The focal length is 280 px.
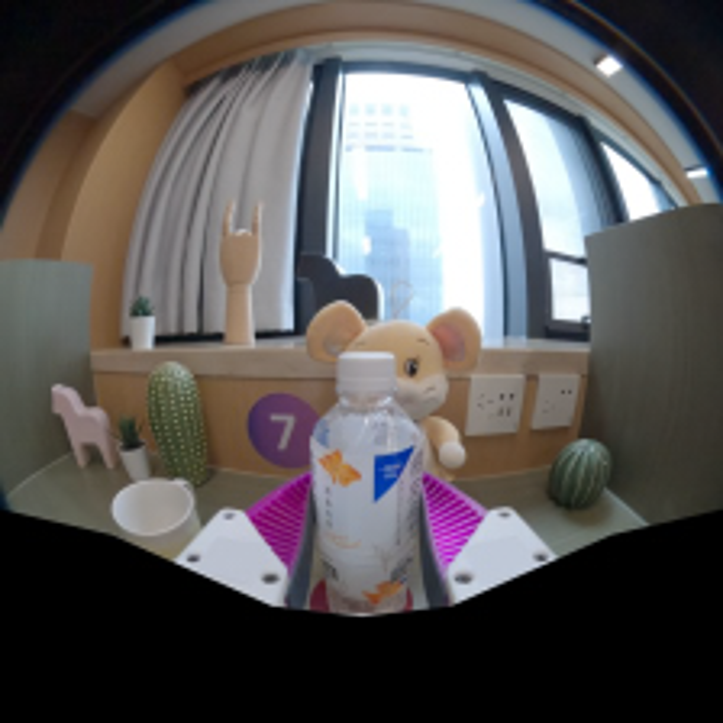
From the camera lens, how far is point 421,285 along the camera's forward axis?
1006 millimetres

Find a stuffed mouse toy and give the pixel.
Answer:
[395,356]

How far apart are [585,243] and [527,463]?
385 millimetres

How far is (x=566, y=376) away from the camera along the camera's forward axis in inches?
14.09

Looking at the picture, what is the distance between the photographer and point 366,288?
415 mm

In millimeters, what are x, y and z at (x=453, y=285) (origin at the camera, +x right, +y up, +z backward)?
(346, 284, -1009)

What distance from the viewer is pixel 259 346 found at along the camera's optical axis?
0.38m

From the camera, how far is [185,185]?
619 millimetres

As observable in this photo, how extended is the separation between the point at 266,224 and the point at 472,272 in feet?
2.51

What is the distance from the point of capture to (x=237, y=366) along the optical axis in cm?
37.8

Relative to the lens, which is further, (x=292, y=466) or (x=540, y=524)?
(x=292, y=466)

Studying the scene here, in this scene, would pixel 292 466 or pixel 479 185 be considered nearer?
pixel 292 466

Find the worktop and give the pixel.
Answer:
(82, 511)

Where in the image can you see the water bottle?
(366,485)

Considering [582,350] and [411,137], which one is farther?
[411,137]

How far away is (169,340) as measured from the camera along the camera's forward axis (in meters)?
0.67

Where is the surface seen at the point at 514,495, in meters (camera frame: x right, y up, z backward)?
(0.219, -0.193, -0.327)

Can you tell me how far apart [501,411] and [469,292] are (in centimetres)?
75.9

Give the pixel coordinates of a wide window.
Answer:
(421, 195)

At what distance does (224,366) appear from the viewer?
379 millimetres

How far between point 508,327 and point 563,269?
35.9 centimetres
